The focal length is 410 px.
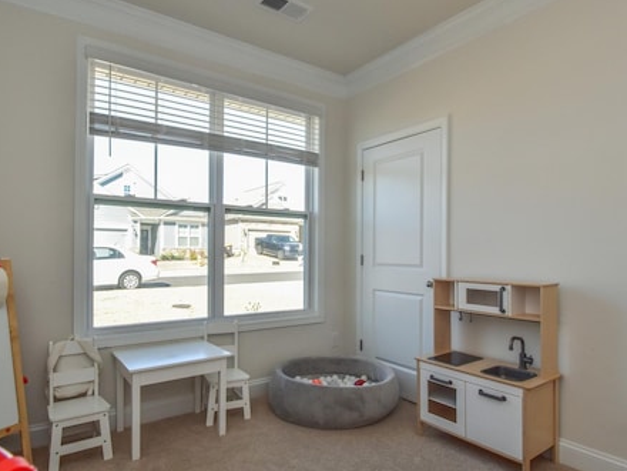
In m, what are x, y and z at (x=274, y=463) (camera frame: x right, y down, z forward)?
(-0.23, 1.31, 2.32)

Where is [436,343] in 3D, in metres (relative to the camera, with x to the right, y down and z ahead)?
(0.87, 0.77, 2.90)

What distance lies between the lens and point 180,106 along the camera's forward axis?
123 inches

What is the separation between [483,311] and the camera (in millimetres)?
2537

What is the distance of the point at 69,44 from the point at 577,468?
13.0 feet

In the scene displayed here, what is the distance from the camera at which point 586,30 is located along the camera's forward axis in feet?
7.83

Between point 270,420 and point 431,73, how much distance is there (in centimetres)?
286

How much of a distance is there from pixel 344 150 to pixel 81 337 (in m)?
2.71

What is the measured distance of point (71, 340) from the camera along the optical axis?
2.58 meters

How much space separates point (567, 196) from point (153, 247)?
2754 mm

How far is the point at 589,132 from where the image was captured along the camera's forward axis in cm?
235

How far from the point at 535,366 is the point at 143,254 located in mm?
2713

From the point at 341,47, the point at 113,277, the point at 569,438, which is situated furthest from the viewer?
the point at 341,47

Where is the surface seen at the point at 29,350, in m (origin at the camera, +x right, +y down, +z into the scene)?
(-1.76, 0.71, 2.51)

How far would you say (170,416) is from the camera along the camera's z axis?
296cm

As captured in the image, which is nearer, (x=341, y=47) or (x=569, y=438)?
(x=569, y=438)

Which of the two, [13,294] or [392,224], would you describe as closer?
[13,294]

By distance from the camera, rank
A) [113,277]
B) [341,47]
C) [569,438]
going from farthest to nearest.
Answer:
[341,47] > [113,277] > [569,438]

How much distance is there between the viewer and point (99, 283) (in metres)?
2.80

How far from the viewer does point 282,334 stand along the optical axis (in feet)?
11.7

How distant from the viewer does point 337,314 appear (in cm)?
392

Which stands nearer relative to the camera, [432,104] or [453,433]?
[453,433]

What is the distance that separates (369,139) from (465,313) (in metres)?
1.76
